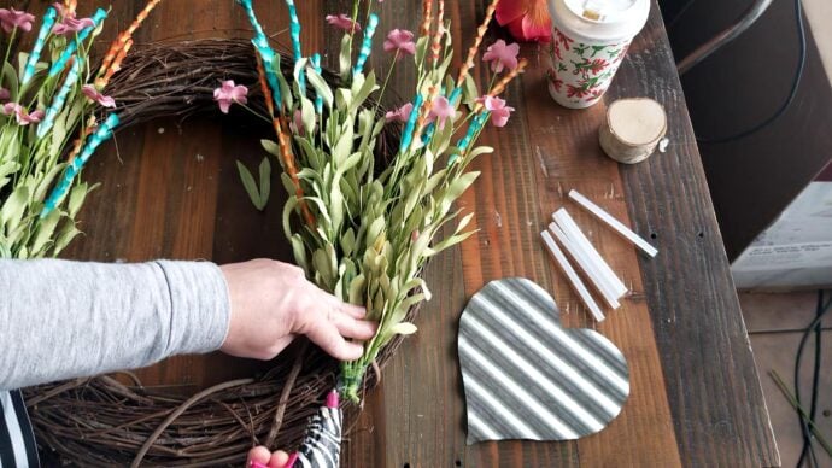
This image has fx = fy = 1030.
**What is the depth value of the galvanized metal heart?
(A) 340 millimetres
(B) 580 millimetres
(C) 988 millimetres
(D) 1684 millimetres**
C

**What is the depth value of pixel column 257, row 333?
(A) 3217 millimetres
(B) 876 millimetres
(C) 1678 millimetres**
B

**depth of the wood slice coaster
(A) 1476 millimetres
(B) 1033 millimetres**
B

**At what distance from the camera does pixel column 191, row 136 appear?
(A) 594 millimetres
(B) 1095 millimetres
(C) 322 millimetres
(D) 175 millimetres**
B

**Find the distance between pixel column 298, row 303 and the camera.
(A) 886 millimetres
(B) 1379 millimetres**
A

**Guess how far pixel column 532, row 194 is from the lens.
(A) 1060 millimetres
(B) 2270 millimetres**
A

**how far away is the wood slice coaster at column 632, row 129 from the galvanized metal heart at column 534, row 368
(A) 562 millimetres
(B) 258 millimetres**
B

